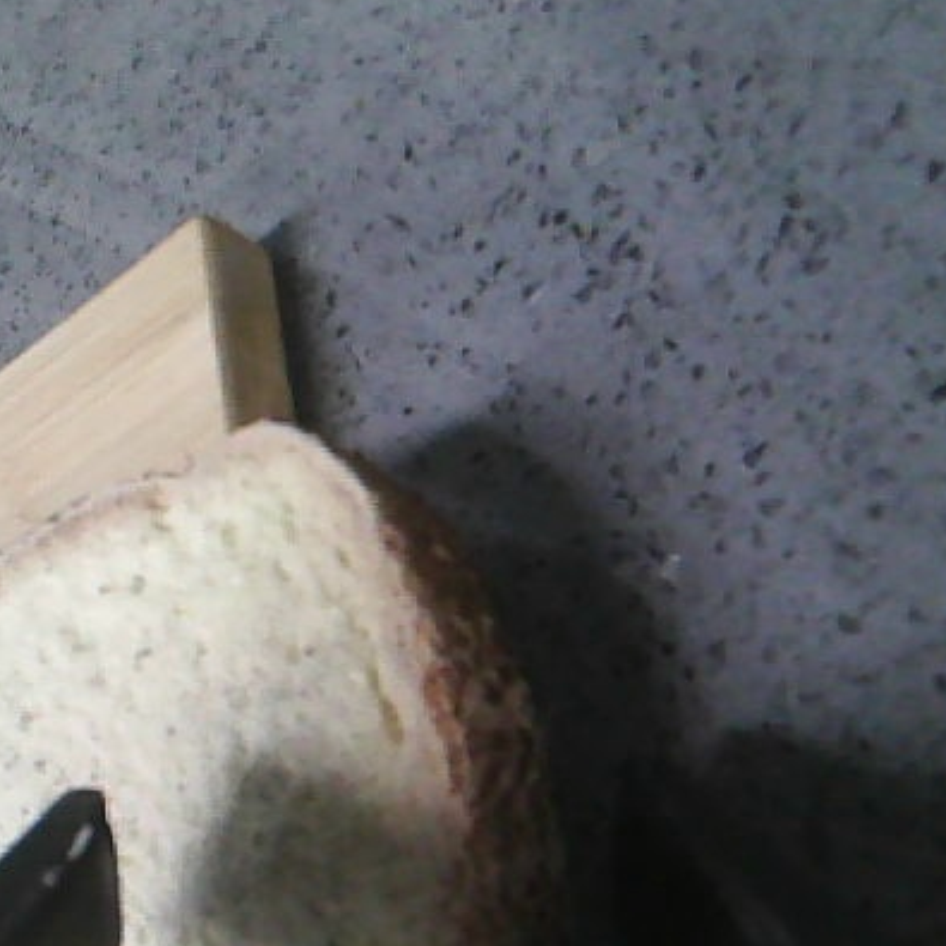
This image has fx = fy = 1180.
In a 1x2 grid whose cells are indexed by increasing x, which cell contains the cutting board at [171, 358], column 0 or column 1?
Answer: column 0
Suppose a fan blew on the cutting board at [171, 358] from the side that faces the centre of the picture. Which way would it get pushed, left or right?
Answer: left
